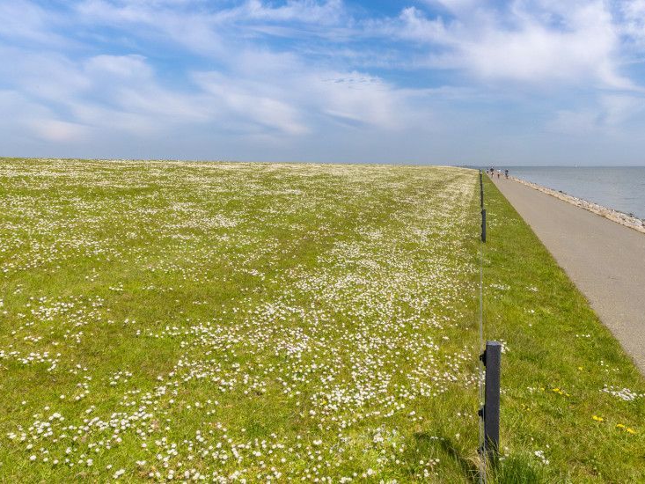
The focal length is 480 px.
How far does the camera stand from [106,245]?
68.6ft

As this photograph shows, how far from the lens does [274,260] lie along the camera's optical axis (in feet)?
65.4

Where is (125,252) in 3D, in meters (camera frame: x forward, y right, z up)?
(20.16, -6.99, -0.38)

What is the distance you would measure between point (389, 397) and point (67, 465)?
16.1 ft

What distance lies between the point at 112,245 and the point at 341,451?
52.8ft

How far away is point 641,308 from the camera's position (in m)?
13.2

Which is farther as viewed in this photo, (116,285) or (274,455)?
(116,285)

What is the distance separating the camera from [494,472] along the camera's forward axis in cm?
618

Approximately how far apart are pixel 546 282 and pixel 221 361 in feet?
39.2

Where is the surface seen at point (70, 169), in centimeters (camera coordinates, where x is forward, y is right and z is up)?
(5436, -2366, 717)

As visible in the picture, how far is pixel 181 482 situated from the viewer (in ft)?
23.6

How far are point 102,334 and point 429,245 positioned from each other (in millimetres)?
15669

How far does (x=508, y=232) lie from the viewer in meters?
28.4

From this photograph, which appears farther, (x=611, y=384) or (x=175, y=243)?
(x=175, y=243)

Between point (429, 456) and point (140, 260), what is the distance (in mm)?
14360

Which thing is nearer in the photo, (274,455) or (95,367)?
(274,455)

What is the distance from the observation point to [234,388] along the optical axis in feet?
31.6

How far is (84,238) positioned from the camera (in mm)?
21829

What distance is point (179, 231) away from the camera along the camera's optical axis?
82.1 ft

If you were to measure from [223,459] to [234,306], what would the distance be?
22.9 feet

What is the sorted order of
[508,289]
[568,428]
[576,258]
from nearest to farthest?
[568,428] → [508,289] → [576,258]

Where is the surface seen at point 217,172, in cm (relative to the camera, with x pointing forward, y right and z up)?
(6462, -1211, 865)

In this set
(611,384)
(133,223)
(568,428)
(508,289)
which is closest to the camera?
(568,428)
